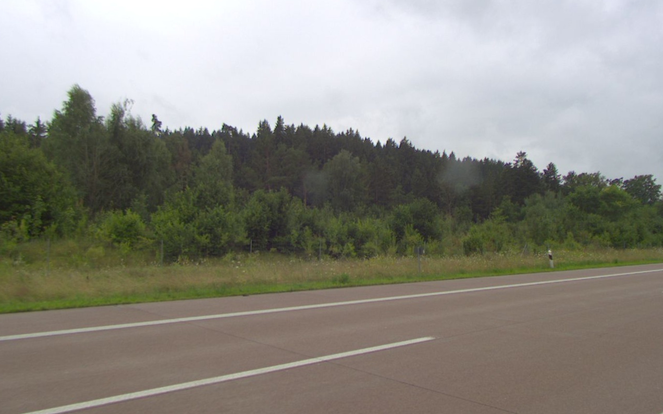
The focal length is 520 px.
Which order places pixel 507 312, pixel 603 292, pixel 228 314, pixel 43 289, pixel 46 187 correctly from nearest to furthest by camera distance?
pixel 228 314
pixel 507 312
pixel 43 289
pixel 603 292
pixel 46 187

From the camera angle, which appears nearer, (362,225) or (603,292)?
(603,292)

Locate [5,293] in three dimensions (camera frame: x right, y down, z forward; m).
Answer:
(-8.60, 2.21, 13.13)

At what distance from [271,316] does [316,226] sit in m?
30.9

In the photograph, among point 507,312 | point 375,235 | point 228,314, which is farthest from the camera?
point 375,235

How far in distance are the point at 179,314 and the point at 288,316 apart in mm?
2136

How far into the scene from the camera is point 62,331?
7753mm

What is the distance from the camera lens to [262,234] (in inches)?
1427

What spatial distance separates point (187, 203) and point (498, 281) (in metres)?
22.5

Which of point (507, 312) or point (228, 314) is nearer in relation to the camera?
point (228, 314)

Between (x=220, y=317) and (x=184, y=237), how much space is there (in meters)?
21.6

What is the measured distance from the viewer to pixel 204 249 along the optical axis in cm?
3354

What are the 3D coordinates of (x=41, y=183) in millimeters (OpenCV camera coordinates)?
(-18894, -1470, 32899)

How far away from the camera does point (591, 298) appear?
13.4 metres

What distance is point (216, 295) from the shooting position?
42.6ft

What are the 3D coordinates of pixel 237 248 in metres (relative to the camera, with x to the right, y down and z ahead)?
(-6.55, 2.80, 35.61)

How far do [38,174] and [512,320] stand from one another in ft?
103

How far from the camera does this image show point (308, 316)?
9716 millimetres

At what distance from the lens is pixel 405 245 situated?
45.4m

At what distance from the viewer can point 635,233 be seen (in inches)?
2882

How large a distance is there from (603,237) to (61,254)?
219ft

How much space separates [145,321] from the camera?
8883 mm

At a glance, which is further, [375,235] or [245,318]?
[375,235]
